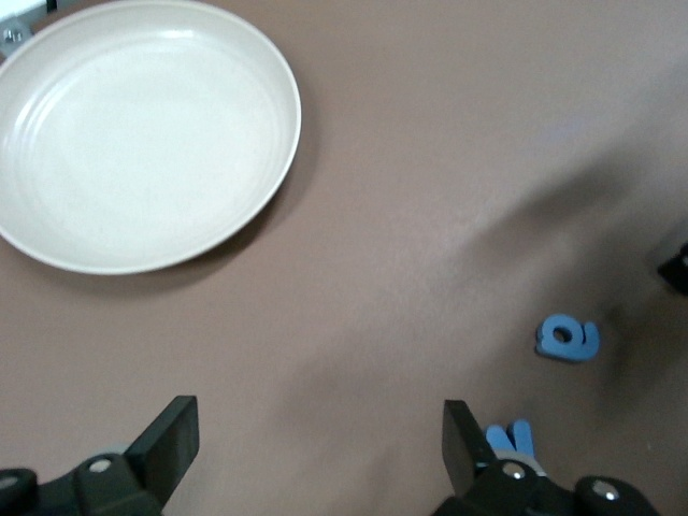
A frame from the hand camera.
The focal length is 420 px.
[INFO] gap fingertips the cream plate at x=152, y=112: 23.8 centimetres
